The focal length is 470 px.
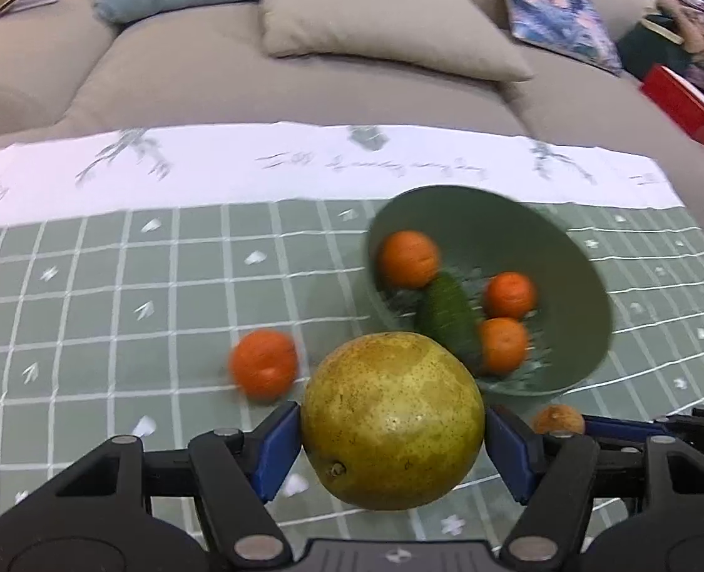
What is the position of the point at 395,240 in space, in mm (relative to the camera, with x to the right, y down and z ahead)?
(32, -35, 352)

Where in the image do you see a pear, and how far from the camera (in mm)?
[393,422], 122 mm

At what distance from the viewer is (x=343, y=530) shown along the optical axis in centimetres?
26.1

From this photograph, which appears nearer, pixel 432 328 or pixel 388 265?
pixel 432 328

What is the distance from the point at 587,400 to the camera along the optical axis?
0.35 metres

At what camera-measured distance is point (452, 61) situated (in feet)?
2.26

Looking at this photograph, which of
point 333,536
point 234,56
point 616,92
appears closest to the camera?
point 333,536

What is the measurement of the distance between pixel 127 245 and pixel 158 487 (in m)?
0.34

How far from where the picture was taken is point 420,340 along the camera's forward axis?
5.75 inches

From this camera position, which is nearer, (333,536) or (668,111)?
(333,536)

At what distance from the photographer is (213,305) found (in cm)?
35.8

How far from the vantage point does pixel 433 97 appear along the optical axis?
66.7 cm

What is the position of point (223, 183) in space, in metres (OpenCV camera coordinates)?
(-0.133, -0.105, 0.459)

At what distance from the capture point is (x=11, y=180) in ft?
1.37

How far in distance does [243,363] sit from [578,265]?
0.27m

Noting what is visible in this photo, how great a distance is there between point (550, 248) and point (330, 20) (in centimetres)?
50.8

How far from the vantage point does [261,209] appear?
0.44m

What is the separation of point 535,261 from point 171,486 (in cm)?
36.4
